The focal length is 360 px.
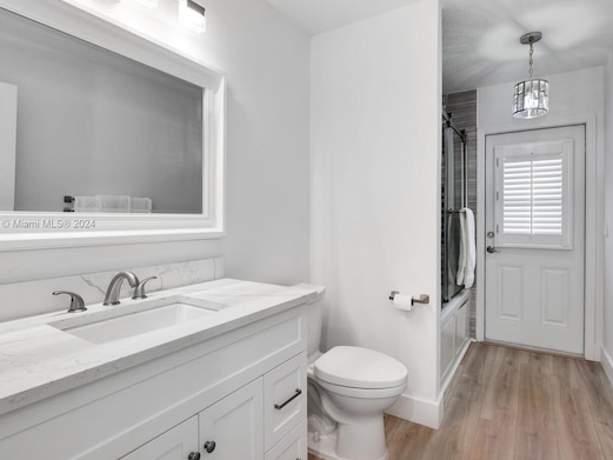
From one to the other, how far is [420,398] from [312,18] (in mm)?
2411

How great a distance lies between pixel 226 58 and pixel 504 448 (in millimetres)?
2453

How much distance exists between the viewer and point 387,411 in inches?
86.1

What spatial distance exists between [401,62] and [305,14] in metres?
0.68

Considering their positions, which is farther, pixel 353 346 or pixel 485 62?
pixel 485 62

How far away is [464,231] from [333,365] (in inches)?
67.2

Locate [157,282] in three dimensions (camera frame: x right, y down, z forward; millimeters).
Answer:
(-608, 216, 1499)

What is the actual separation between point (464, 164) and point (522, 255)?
100 centimetres

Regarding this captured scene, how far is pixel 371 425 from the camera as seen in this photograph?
175 centimetres

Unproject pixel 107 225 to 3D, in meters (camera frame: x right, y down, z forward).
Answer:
(-0.74, -0.02, 1.37)

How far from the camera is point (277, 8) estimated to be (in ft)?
7.07

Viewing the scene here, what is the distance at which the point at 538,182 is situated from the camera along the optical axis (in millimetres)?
3105

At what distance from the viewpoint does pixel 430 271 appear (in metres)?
2.05

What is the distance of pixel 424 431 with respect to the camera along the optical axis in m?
2.00

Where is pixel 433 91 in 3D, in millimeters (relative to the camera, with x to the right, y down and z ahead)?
(726, -792, 1999)

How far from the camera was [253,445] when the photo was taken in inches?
47.4

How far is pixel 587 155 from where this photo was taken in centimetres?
290

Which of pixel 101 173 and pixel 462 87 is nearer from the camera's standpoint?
pixel 101 173

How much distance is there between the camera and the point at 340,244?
238 cm

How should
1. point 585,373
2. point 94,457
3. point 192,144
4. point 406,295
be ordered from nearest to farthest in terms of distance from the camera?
point 94,457 → point 192,144 → point 406,295 → point 585,373

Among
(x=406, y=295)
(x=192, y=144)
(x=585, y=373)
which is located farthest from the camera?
(x=585, y=373)

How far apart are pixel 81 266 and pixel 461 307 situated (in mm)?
2717

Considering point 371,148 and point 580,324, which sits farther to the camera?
point 580,324
